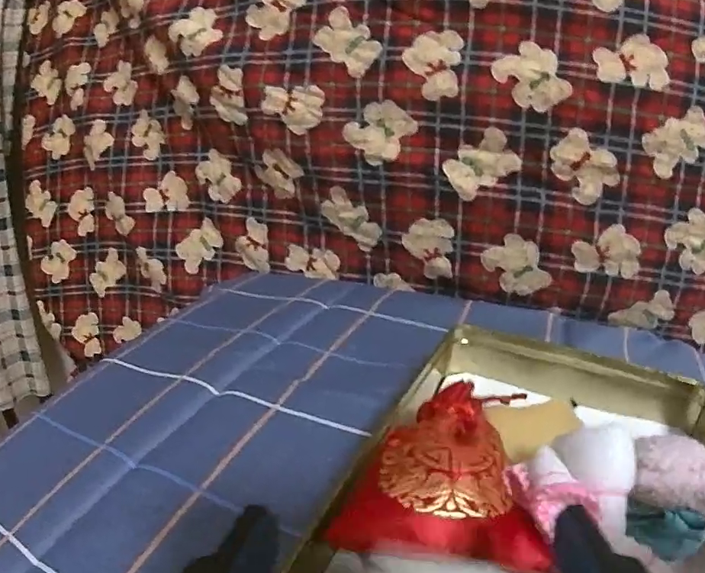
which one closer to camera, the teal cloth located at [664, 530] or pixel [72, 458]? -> the teal cloth located at [664, 530]
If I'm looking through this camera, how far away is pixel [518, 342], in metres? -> around 0.317 meters
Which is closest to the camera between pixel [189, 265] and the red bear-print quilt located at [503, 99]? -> the red bear-print quilt located at [503, 99]
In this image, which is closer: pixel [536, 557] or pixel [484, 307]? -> pixel [536, 557]
